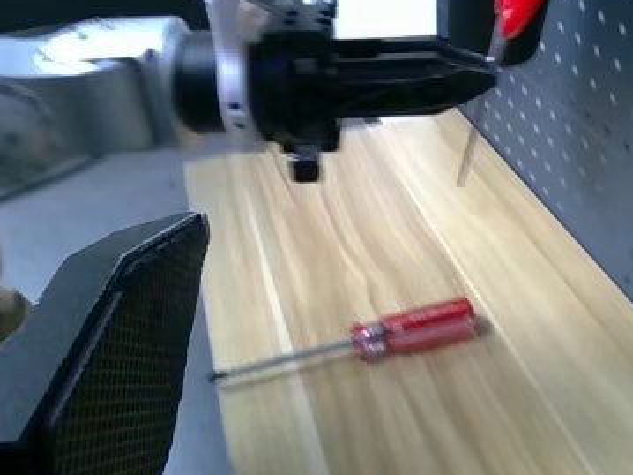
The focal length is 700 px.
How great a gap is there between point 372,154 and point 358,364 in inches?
10.35

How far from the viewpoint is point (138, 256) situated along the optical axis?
8.1 centimetres

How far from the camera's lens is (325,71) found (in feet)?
0.97

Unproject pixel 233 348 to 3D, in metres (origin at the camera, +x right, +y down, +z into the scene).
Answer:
(-0.056, 0.075, 0.481)

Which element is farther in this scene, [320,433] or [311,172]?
[320,433]

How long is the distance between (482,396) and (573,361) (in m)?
0.07

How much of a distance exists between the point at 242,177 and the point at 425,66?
0.38 m

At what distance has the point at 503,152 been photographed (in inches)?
25.12

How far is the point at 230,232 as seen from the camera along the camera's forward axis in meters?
0.59

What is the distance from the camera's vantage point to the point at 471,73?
0.963 feet

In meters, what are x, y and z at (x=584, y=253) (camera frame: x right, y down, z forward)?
(0.206, 0.013, 0.516)

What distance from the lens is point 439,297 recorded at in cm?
49.7

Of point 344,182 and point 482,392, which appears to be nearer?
point 482,392

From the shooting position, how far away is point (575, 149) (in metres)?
0.51

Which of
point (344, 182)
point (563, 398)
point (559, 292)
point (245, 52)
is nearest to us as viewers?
point (245, 52)

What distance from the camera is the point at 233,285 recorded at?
53.4 cm

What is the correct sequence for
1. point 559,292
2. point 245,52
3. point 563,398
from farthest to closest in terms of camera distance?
point 559,292, point 563,398, point 245,52

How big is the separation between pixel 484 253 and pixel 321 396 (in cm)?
17.7

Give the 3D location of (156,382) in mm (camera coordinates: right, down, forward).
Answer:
(-18, 16, 82)

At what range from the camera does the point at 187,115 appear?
1.037 feet

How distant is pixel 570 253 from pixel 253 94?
321 millimetres

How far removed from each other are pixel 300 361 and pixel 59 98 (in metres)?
0.24

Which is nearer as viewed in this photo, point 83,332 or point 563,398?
point 83,332
